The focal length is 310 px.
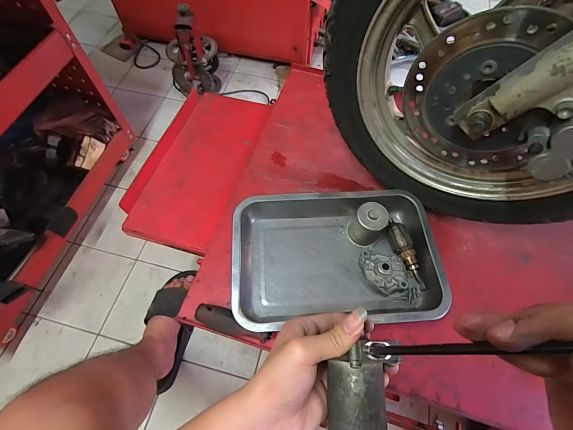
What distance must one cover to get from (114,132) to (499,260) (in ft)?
3.243

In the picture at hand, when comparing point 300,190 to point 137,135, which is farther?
point 137,135

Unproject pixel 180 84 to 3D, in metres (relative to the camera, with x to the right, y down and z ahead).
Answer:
(-0.377, -0.464, 1.086)

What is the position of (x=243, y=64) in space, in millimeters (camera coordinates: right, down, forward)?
(-171, -596, 1214)

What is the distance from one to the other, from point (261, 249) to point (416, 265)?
247mm

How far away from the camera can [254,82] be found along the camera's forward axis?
117.4 centimetres

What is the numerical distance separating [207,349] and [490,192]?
669 mm

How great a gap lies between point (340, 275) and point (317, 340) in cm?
25.6

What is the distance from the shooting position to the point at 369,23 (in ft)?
1.221

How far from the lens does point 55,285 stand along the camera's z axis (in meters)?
0.826

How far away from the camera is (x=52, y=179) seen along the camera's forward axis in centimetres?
84.5

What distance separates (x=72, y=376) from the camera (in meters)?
0.335

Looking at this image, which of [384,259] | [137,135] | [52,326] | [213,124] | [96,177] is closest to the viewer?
[384,259]

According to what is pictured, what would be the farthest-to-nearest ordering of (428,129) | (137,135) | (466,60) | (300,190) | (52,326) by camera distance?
(137,135)
(52,326)
(300,190)
(428,129)
(466,60)

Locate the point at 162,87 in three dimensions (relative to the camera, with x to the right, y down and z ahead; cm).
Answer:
(-46.7, -48.1, 114.9)

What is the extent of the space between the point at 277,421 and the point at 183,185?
1.475 feet

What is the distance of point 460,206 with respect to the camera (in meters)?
0.487

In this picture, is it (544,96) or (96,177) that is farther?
(96,177)

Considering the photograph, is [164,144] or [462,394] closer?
[462,394]

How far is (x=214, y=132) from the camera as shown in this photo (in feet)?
2.076

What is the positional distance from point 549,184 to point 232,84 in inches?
41.23

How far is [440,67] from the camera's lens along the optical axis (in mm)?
347

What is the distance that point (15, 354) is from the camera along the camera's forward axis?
74.1 centimetres
